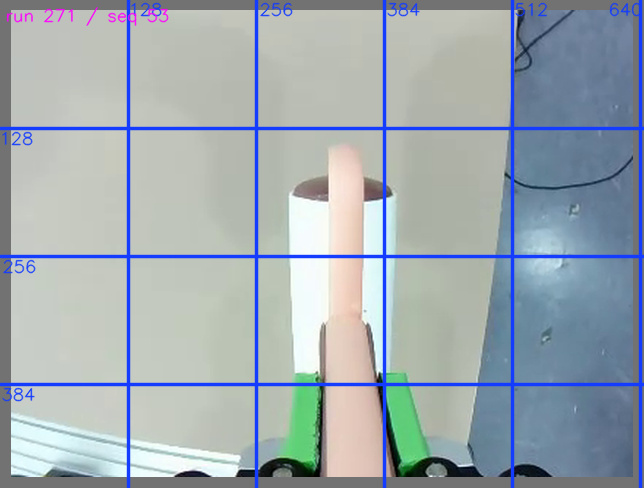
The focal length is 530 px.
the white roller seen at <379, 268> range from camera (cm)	20.2
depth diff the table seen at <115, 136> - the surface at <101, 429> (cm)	-6.1
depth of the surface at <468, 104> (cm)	33.5
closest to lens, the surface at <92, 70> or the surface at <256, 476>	surface at <256, 476>
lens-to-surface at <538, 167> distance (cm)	123.6
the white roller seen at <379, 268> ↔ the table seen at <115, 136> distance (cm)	26.1
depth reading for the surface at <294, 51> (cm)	34.3
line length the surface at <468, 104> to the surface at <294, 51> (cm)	12.1
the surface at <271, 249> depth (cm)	37.4
